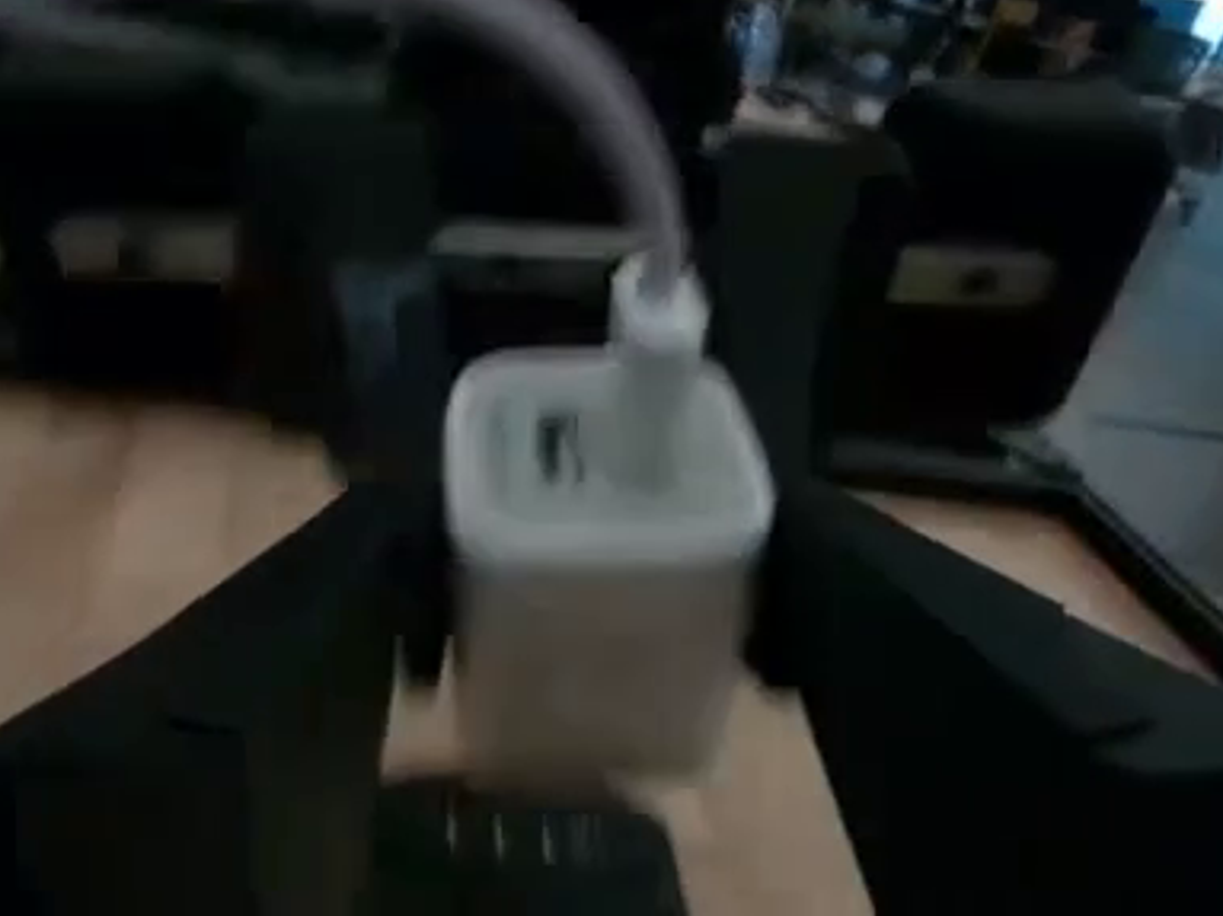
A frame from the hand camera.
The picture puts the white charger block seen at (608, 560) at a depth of 96 mm.
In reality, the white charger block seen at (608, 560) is 28 mm wide.
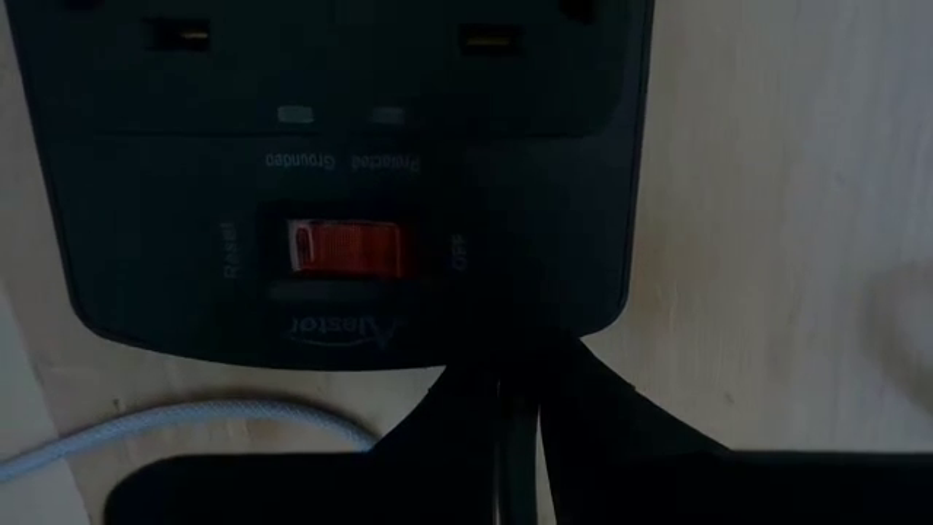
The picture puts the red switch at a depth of 81 mm.
